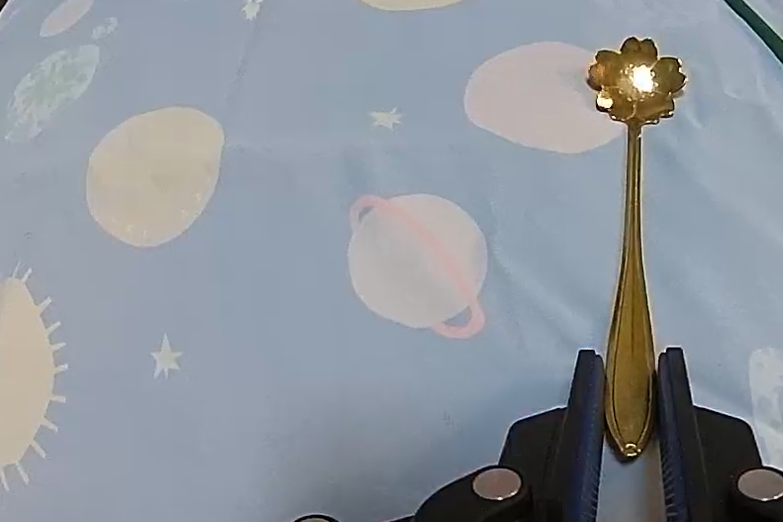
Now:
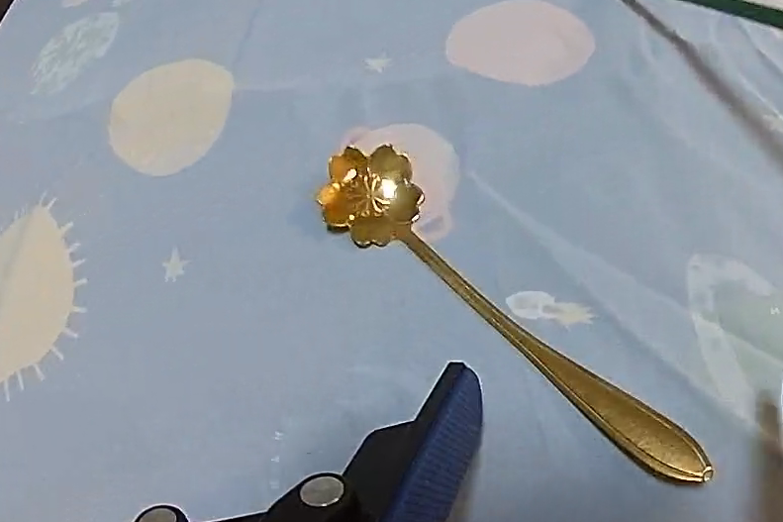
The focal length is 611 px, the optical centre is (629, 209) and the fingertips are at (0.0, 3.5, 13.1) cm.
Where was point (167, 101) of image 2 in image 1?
[150, 157]
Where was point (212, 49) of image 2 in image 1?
[200, 94]
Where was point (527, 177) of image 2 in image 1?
[565, 262]
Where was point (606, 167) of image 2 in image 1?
[654, 251]
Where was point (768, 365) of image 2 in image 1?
out of view
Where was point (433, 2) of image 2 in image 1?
[446, 43]
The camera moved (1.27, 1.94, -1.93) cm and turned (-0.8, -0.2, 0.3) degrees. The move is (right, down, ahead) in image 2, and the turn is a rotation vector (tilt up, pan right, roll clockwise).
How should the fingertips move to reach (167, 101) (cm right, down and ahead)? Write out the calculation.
Same point in image 1: (150, 157)
Lens distortion: too large to triangulate
Depth: about 16.2 cm
Right of the camera: about -15.7 cm
Down from the camera: about -3.7 cm
From the fingertips = (right, down, depth) - fingertips = (-15.7, -3.7, 16.2) - (0.0, 3.5, 13.1) = (-15.7, -7.2, 3.1) cm
Would the fingertips close on that exact spot? no
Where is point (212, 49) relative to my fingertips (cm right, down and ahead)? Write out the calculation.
Same point in image 1: (200, 94)
Lens distortion: too large to triangulate
Depth: about 17.7 cm
Right of the camera: about -15.0 cm
Down from the camera: about -5.8 cm
From the fingertips = (right, down, depth) - fingertips = (-15.0, -5.8, 17.7) - (0.0, 3.5, 13.1) = (-15.0, -9.3, 4.6) cm
Would the fingertips close on that exact spot? no
